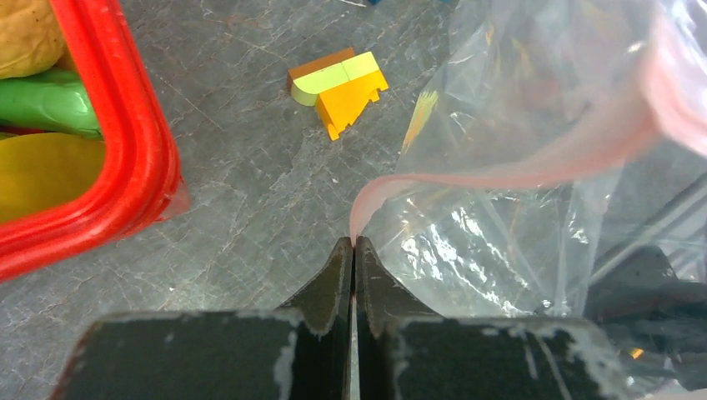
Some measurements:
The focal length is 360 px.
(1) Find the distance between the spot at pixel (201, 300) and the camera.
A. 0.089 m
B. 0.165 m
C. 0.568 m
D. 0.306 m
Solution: D
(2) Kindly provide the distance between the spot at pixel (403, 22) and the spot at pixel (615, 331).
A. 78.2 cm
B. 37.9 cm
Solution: B
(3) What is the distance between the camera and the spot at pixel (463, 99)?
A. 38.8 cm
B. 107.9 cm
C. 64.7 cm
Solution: A
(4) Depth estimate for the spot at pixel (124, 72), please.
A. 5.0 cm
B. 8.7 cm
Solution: B
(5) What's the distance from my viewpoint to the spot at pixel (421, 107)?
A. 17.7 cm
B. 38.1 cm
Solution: B
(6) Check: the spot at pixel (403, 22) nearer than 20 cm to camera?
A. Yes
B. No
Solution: B
